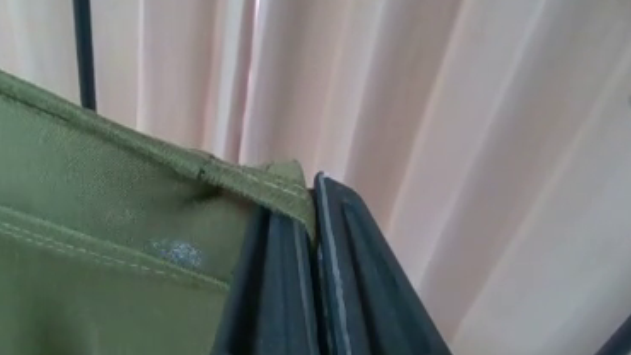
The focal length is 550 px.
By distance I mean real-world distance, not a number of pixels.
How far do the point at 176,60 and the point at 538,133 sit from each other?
570 millimetres

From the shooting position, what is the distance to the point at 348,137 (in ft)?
2.92

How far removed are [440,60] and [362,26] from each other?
0.12 metres

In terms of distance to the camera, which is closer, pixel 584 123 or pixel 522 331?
pixel 584 123

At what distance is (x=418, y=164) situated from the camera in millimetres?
868

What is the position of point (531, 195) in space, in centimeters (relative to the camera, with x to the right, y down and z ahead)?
(30.5, 2.7, 82.0)

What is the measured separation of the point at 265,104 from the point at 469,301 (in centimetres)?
48.8

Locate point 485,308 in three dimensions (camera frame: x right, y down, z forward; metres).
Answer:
(0.292, 0.228, 0.974)

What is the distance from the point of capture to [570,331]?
932 millimetres

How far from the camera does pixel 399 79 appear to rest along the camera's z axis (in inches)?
31.43

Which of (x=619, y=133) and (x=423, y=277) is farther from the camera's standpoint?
(x=423, y=277)

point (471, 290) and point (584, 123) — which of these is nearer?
point (584, 123)

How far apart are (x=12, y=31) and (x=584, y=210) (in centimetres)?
106.9

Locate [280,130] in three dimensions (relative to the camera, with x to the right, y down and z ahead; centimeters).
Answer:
(-6.0, -7.6, 92.8)

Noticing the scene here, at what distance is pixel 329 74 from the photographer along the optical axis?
84.4cm

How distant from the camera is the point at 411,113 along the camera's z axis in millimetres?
820

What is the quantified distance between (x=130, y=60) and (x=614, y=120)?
782 mm

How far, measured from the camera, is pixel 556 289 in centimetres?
89.2

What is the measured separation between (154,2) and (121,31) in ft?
0.44

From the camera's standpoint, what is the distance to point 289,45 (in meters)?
0.83

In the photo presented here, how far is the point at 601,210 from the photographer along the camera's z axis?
0.79m
